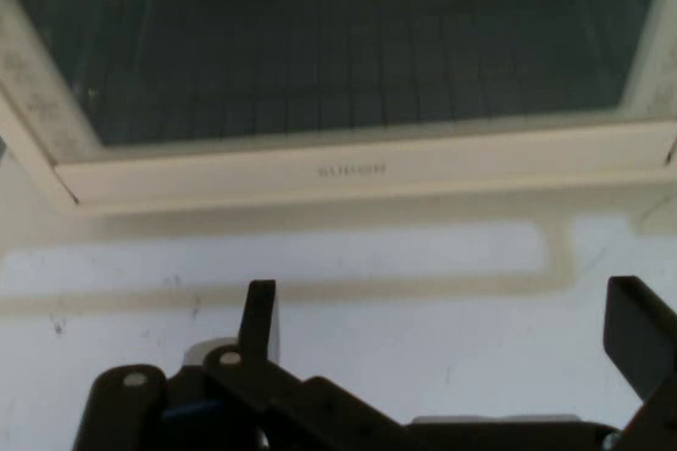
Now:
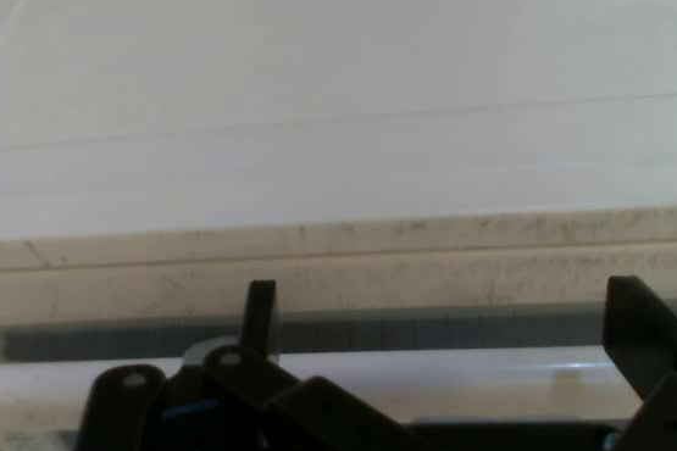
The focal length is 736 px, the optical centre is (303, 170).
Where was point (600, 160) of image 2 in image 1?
out of view
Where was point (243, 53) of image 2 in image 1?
out of view
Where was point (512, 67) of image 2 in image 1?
out of view
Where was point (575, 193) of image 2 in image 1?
out of view
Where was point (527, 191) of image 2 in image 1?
out of view
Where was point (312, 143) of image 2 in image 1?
out of view
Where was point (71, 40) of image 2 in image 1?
out of view
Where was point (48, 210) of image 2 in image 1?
out of view
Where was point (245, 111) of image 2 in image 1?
out of view
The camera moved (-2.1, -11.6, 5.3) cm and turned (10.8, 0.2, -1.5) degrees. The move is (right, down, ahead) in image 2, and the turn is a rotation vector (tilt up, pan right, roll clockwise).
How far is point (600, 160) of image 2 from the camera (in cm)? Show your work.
In image 1: out of view, so can't triangulate
Estimated depth: about 25.8 cm
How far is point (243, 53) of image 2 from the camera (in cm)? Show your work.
In image 1: out of view, so can't triangulate
Estimated depth: about 33.7 cm
